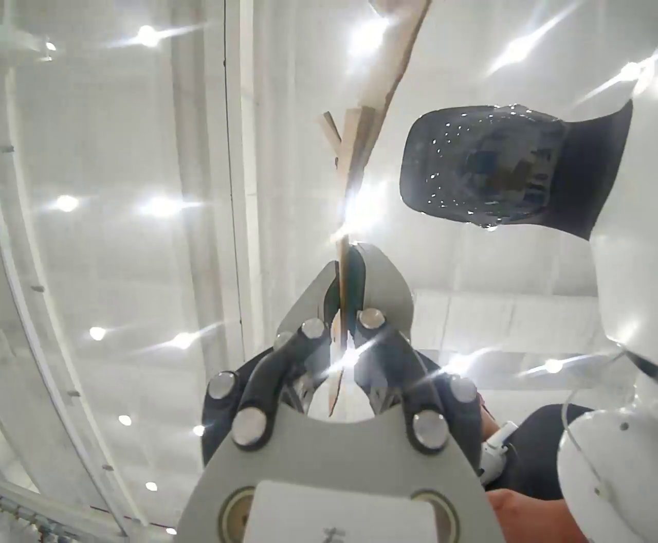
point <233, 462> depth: 5 cm
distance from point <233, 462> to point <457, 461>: 5 cm
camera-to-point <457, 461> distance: 5 cm
